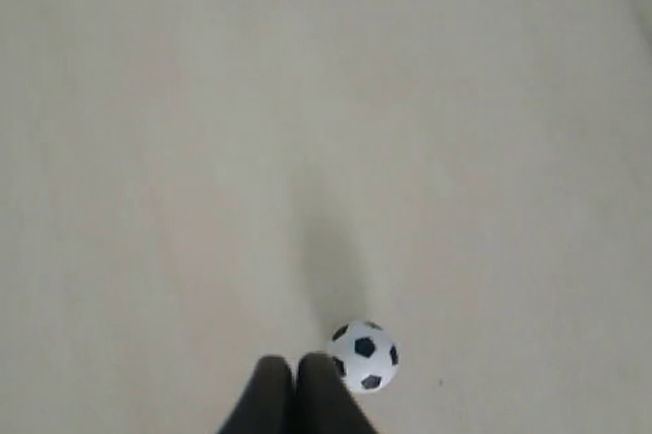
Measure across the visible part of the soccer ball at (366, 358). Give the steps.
Physical span ≈ 3.5 cm
Opposite edges: (344, 324), (384, 385)
Span in pixels = sqrt((384 - 344)^2 + (385 - 324)^2) = 73 px
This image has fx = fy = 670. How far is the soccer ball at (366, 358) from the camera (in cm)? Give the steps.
Depth = focal length * physical span / span in pixels = 670 * 3.5 / 73 = 32.1 cm
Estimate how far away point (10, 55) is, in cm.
38.7
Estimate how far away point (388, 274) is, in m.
0.38
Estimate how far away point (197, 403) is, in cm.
33.8
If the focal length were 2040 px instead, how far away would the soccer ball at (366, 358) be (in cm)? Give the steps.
Depth = focal length * physical span / span in pixels = 2040 * 3.5 / 73 = 97.8 cm
